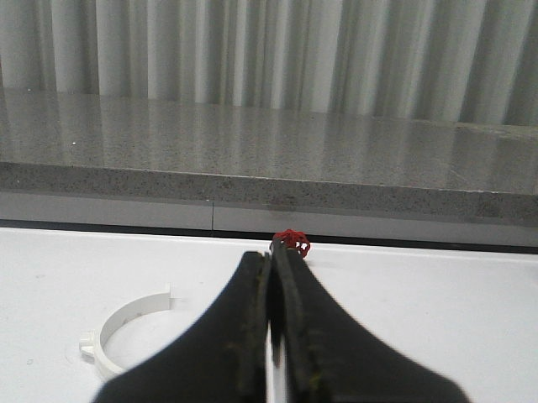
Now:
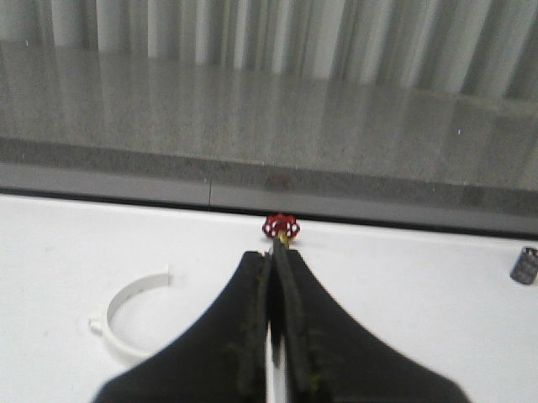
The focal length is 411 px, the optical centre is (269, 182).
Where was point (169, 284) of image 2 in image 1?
[170, 307]
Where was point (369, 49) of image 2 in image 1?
[366, 80]
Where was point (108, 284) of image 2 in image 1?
[104, 307]
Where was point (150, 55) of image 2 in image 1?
[151, 97]
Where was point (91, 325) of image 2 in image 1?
[82, 350]
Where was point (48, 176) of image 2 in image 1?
[43, 203]
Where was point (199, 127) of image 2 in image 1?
[200, 151]
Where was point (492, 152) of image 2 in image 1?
[502, 166]
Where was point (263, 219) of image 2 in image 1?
[270, 241]
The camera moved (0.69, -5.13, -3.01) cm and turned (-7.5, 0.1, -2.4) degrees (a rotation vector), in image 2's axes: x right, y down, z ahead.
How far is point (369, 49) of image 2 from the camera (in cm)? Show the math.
Match in image 1: (366, 80)
Lens distortion: small
With the camera's turn undone = (366, 80) rotated by (7.5, -0.1, 2.4) degrees = (375, 25)
Shift in y = 25 - 49 = -24 px
Pixels from centre = 25 - 182 = -157 px
Depth = (focal length * move down - pixels from centre * move ahead) / shift = (411 * (-5.13) - (-157) * (-3.01)) / (-24) = (-2108.43 - 472.57) / (-24) = -2581 / (-24) = 107.5 cm
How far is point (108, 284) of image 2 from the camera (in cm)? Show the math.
Match in image 1: (104, 307)
Lens distortion: small
With the camera's turn undone = (104, 307) rotated by (7.5, -0.1, 2.4) degrees = (104, 244)
Shift in y = 244 - 284 = -40 px
Pixels from centre = 244 - 182 = 62 px
Depth = (focal length * move down - pixels from centre * move ahead) / shift = (411 * (-5.13) - 62 * (-3.01)) / (-40) = (-2108.43 - (-186.62)) / (-40) = -1921.81 / (-40) = 48.0 cm
